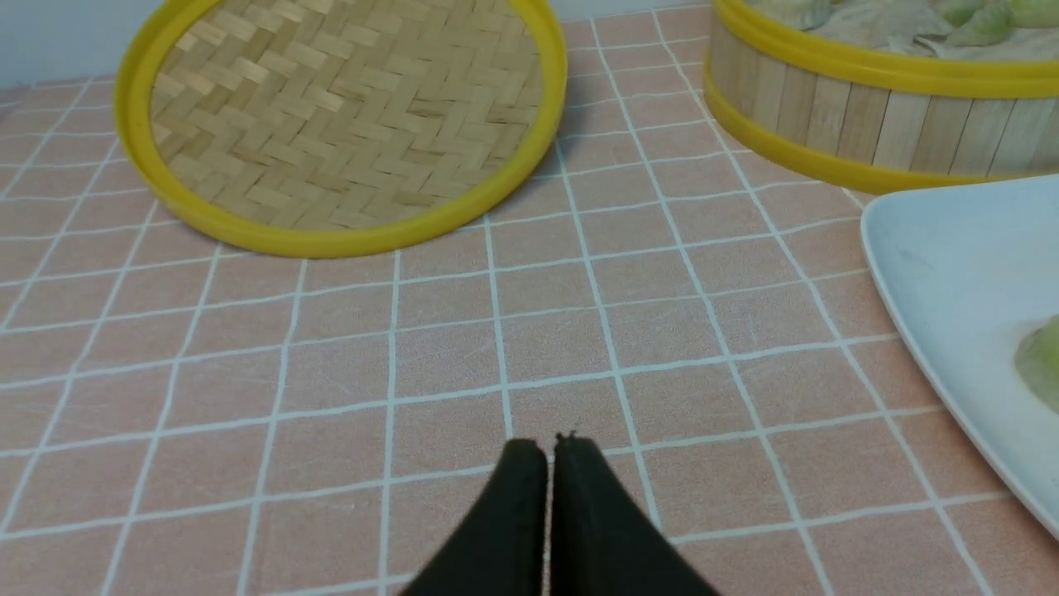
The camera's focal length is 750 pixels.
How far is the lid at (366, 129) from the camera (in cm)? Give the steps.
True size: about 24.2 cm
Endpoints: (117, 129), (557, 129)
Apparent size = 557 - 117 = 440 px
Distance from the camera = focal length * true size / apparent size = 750 * 24.2 / 440 = 41.2 cm
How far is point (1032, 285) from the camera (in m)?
0.324
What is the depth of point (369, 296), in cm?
36.0
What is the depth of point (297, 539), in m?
0.266
